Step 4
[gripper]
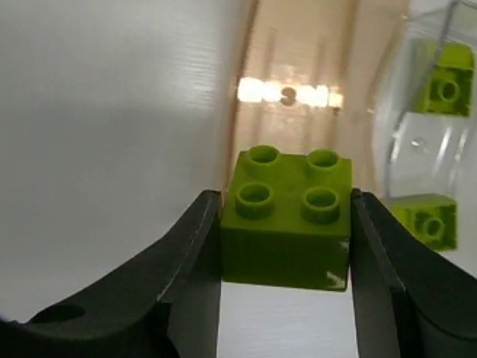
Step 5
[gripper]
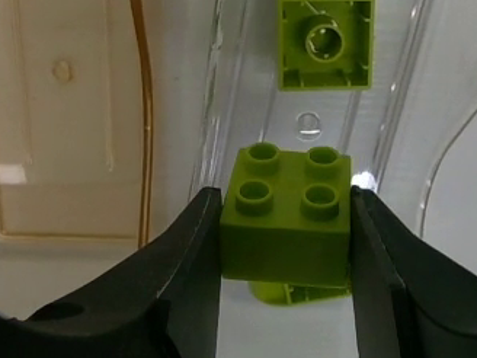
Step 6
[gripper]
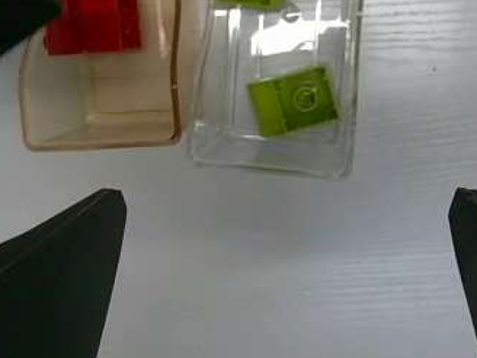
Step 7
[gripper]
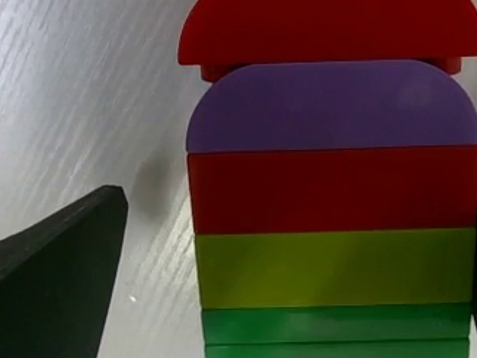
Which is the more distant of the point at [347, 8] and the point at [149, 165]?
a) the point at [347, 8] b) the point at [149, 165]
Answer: b) the point at [149, 165]
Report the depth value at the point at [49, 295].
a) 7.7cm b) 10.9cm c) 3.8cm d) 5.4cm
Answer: b) 10.9cm
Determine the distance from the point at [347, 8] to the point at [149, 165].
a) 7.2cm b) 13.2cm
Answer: a) 7.2cm
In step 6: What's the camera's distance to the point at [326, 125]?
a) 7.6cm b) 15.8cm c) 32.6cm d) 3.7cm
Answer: c) 32.6cm
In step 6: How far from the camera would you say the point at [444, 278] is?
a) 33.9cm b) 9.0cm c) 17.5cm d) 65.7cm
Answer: a) 33.9cm
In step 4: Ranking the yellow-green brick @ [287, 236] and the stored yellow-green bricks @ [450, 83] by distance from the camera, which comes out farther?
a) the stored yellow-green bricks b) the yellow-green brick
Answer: a) the stored yellow-green bricks
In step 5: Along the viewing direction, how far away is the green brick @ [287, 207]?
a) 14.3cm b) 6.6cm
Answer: a) 14.3cm
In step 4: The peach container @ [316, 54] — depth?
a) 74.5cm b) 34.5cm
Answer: b) 34.5cm
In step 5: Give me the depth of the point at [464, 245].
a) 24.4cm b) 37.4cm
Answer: a) 24.4cm
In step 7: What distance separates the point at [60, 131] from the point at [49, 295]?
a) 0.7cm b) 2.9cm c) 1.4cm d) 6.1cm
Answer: d) 6.1cm
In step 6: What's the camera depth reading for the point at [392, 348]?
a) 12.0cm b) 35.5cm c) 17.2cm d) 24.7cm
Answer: b) 35.5cm
